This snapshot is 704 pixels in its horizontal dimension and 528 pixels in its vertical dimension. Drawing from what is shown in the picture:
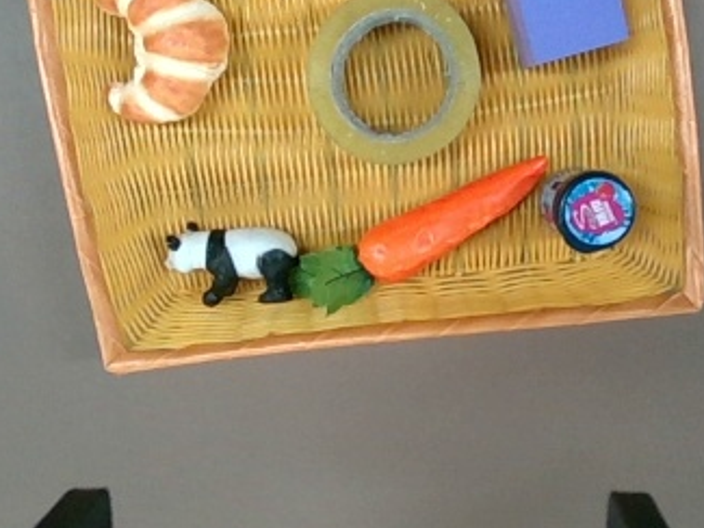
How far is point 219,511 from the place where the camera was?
64.3cm

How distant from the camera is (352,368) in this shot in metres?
0.616

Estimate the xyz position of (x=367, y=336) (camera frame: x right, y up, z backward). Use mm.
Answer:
(10, -46, -543)

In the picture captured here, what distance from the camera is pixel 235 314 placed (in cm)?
57.9

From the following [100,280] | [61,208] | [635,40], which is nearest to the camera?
[635,40]

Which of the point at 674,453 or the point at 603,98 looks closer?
the point at 603,98

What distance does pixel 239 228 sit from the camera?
1.903 feet

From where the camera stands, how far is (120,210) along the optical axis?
57.5 centimetres

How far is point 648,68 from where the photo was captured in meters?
0.520

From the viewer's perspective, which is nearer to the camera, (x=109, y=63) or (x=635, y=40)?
(x=635, y=40)

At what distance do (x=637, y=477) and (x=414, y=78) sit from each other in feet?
1.098

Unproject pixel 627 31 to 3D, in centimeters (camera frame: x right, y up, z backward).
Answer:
(16.7, 14.2, -49.3)

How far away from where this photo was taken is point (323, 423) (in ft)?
2.050

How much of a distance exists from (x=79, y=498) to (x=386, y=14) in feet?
1.387

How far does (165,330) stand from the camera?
58.0 cm

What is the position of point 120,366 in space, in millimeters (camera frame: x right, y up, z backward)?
(-150, -66, -562)

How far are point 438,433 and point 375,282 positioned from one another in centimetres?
12.8

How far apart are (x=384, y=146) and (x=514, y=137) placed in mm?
101

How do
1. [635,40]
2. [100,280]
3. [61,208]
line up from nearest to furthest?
[635,40], [100,280], [61,208]

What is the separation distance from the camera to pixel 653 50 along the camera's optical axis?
515 millimetres

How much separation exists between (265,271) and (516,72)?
0.218 metres

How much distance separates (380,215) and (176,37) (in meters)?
0.179
